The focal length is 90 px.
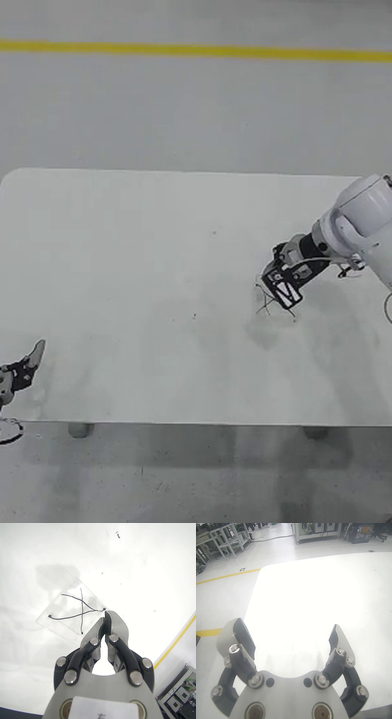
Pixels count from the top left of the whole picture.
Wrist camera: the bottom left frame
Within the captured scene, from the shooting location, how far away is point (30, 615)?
0.17m

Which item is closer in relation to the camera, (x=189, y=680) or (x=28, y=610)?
(x=28, y=610)

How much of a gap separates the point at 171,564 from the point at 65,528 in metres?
0.27

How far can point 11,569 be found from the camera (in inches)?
5.22

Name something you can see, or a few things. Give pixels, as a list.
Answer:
- zip tie (91, 609)

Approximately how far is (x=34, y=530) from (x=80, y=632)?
202 millimetres

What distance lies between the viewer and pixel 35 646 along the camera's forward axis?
0.19m

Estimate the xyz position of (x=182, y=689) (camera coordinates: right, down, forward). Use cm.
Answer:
(208.1, 172.1, 195.8)

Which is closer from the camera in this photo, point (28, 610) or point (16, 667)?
point (28, 610)

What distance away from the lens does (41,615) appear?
0.17 metres

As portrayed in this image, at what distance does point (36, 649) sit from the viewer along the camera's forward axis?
0.641ft

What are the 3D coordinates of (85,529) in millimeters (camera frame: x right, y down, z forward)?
(-23, -162, 138)

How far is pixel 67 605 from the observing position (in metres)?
0.18

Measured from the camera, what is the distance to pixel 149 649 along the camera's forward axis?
1.012ft

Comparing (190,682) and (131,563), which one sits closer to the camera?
(131,563)

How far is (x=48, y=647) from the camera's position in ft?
0.66

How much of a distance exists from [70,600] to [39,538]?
0.11 metres

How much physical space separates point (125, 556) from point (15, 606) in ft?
0.79
